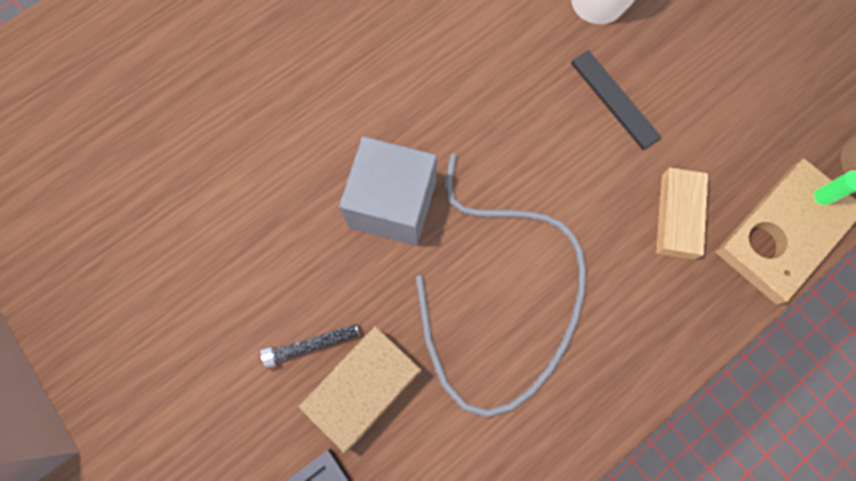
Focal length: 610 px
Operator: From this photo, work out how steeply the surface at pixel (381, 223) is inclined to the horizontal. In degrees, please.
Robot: 89°
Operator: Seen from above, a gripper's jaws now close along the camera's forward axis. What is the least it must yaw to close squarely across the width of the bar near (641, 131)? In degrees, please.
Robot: 56°
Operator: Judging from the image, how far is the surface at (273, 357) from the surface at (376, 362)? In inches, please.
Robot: 3 inches
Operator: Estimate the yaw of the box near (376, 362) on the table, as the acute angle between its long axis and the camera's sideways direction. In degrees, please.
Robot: 47°
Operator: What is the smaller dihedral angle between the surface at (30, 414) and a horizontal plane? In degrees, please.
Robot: 90°
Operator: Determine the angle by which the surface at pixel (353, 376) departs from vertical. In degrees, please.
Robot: 90°
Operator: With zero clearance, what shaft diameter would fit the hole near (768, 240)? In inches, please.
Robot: 1 inch
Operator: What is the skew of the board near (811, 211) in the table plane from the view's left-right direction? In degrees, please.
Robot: 45°
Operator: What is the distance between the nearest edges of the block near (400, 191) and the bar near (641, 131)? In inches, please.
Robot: 6 inches
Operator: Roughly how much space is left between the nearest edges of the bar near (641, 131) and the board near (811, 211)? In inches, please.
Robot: 3 inches
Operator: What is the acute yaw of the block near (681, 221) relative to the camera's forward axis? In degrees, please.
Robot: 10°
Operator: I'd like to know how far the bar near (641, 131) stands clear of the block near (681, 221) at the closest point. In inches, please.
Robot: 1 inch
